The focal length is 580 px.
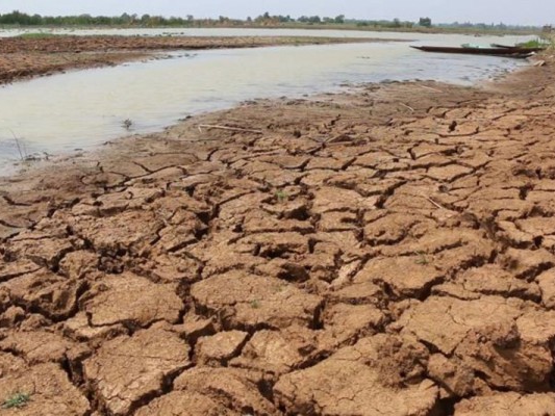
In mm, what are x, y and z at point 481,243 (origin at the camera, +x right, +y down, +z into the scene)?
(1149, 202, 3227)

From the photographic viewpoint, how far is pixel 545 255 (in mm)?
3023

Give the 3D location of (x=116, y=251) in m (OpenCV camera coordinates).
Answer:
(-0.95, 0.26, 3.44)

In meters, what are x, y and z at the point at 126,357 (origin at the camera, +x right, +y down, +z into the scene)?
(-0.63, 0.62, 2.42)

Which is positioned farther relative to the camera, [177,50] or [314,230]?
[177,50]

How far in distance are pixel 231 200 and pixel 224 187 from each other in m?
0.32

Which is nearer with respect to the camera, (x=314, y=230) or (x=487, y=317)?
(x=487, y=317)

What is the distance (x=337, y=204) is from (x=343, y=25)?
2529 inches

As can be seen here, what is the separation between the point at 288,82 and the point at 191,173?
23.5 ft

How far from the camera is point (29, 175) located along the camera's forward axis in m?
4.96

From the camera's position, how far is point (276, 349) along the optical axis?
2438mm

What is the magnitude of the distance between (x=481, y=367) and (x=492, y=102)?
23.5 feet

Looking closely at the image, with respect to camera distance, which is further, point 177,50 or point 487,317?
point 177,50

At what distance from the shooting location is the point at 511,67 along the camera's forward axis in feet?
52.7

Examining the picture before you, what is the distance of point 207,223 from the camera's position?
12.7 feet

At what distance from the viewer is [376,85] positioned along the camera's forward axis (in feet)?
35.9

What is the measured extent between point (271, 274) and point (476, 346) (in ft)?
3.72

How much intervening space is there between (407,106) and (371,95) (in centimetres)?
139

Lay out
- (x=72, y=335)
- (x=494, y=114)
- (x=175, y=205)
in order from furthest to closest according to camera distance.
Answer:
(x=494, y=114) > (x=175, y=205) > (x=72, y=335)

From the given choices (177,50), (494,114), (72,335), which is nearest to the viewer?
(72,335)

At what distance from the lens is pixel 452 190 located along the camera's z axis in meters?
4.18

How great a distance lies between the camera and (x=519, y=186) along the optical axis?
4103 mm

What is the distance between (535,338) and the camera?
7.61 ft
